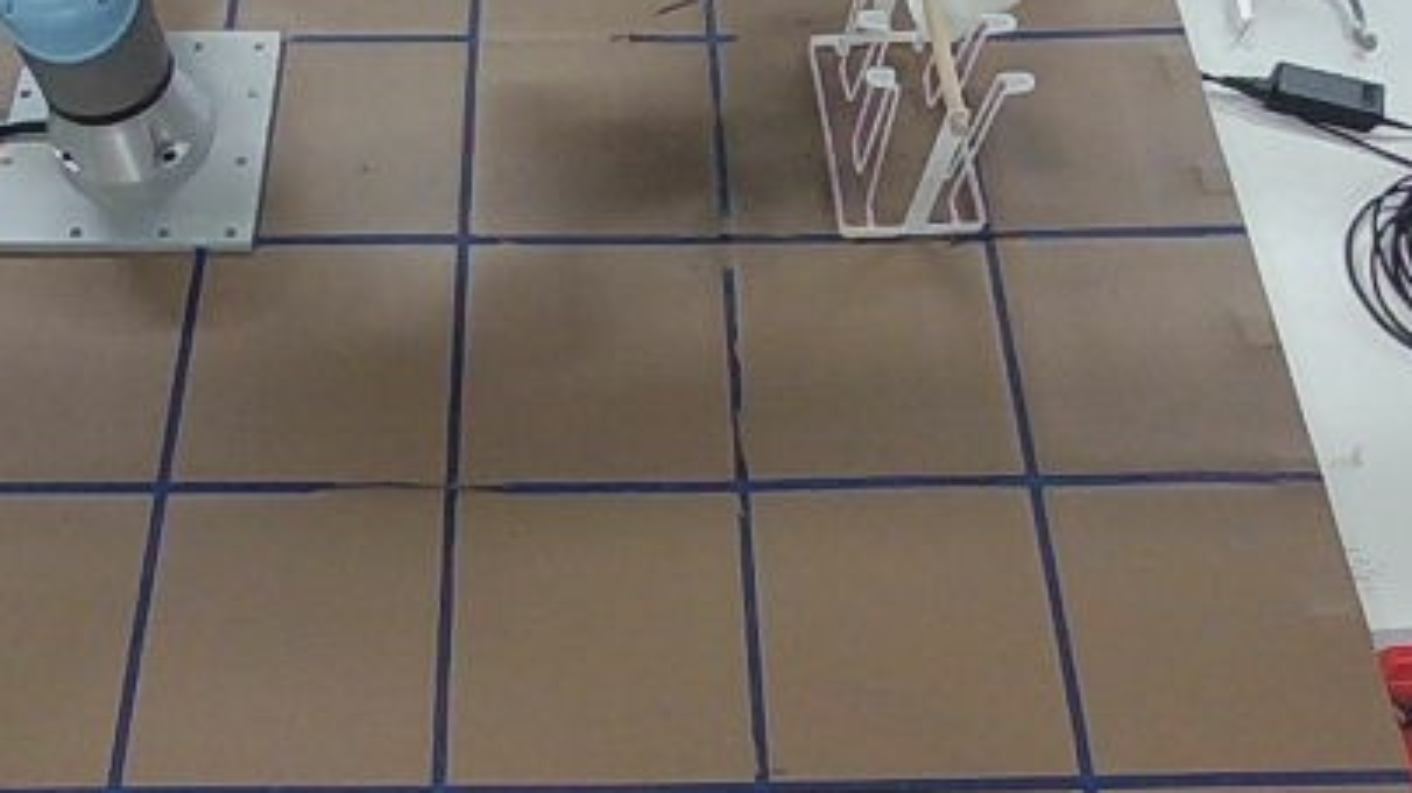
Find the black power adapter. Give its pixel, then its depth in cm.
(1354, 103), 132.3 cm
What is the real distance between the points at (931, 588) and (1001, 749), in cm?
12.6
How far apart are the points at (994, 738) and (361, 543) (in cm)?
50.7
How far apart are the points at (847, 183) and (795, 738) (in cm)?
50.4
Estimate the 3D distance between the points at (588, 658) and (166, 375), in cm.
43.8
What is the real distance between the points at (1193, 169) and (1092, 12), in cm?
20.4
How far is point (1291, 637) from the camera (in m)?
0.99
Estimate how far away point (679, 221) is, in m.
1.19
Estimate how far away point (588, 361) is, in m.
1.12
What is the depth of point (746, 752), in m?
0.95
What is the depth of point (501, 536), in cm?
104.0
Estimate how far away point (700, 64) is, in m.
1.28
